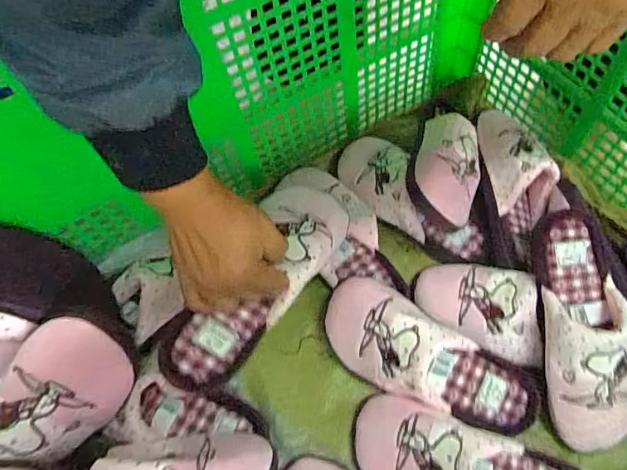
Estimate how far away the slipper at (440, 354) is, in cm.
48.3
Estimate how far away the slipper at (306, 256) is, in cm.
46.0
